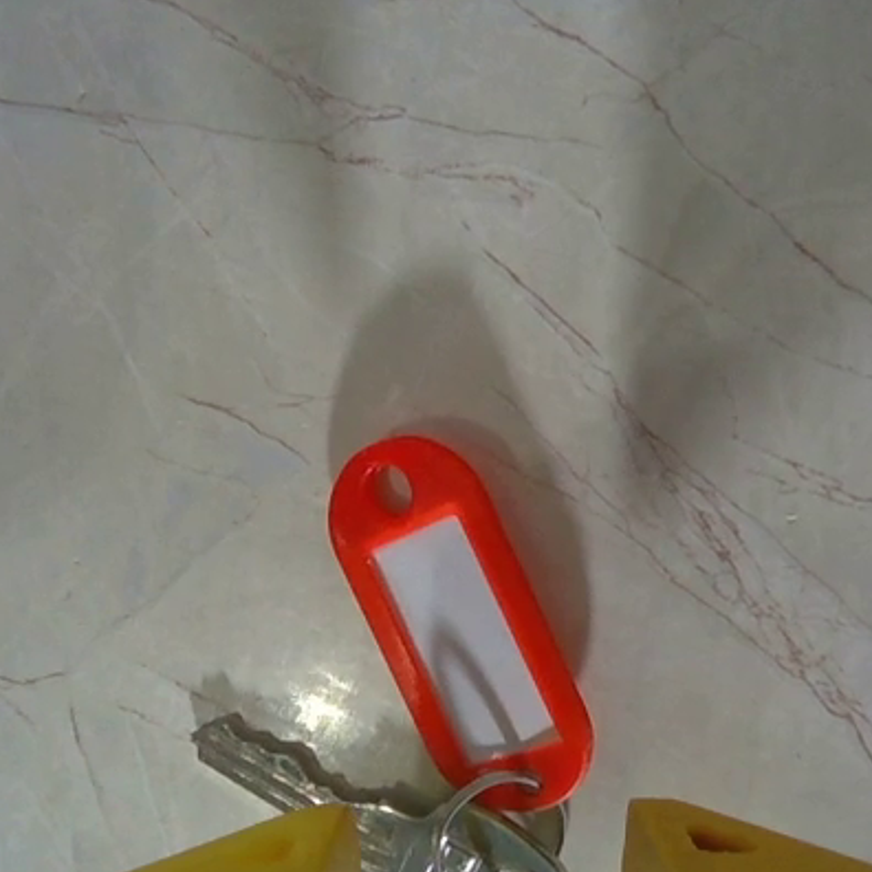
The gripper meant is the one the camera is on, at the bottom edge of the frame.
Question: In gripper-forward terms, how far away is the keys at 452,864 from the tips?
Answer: 14 millimeters

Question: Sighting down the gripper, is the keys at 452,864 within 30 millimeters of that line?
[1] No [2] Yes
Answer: [2]

